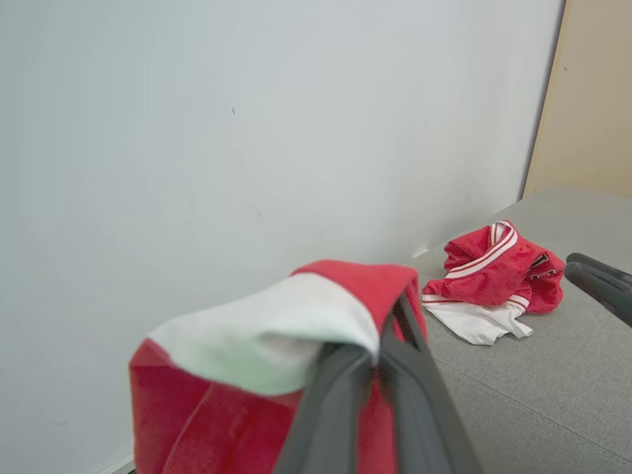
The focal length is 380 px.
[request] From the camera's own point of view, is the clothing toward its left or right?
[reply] right
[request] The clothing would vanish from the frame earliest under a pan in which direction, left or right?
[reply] left
